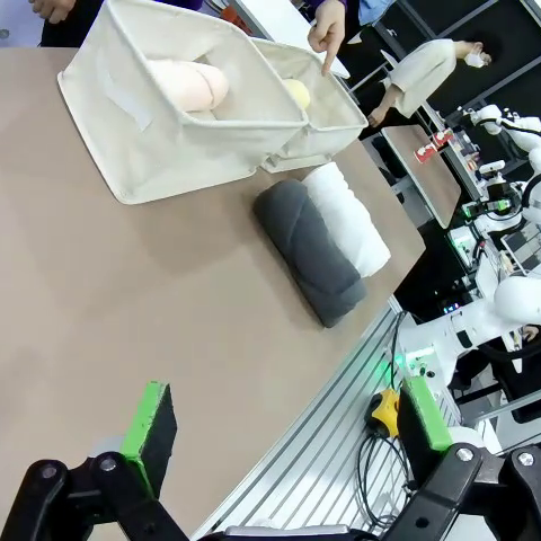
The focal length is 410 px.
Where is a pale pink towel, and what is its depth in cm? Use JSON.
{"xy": [189, 85], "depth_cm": 52.2}
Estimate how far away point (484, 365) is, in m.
2.363
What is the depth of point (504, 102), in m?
3.656
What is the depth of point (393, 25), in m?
4.200
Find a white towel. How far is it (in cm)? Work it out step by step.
Position in the image: (349, 218)
Edge pixels: (313, 170), (379, 268)
Span in pixels = sqrt((379 - 313)**2 + (268 - 170)**2) = 118 px
Real span ~ 20.5 cm
Depth = focal length * real span / span in pixels = 410 * 20.5 / 118 = 71.2 cm
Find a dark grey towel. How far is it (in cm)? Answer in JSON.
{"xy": [312, 251], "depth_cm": 56.5}
